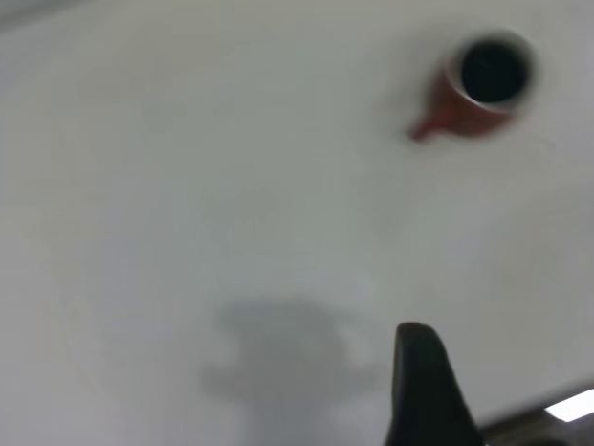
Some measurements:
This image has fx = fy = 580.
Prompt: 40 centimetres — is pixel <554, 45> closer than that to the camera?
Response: No.

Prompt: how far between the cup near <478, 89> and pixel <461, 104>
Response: About 2.5 centimetres.

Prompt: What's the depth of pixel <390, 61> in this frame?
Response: About 61.2 centimetres.

